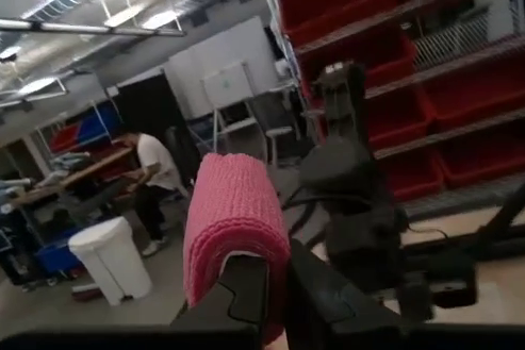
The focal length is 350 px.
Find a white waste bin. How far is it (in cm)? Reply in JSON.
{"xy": [102, 245], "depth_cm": 245.5}
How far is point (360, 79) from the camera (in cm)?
57.2
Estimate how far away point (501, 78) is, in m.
1.759
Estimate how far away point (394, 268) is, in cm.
32.6
